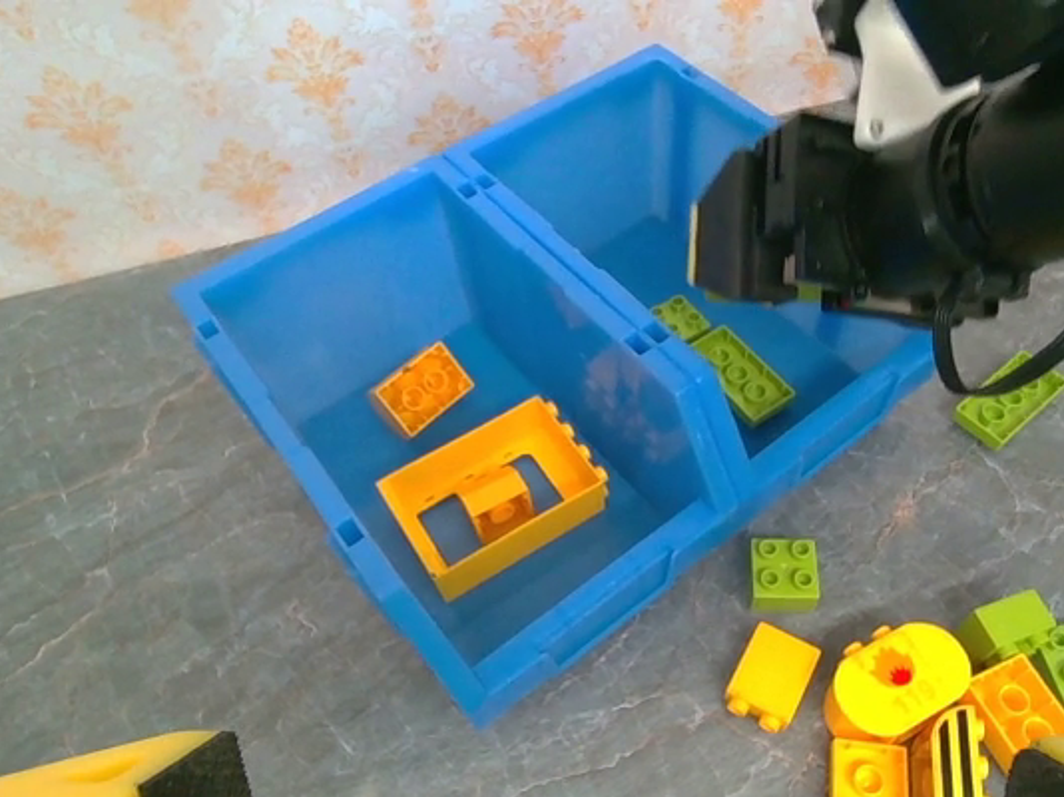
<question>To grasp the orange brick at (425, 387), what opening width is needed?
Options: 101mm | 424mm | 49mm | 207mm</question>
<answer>49mm</answer>
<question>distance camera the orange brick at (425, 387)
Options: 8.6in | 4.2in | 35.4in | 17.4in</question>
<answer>17.4in</answer>
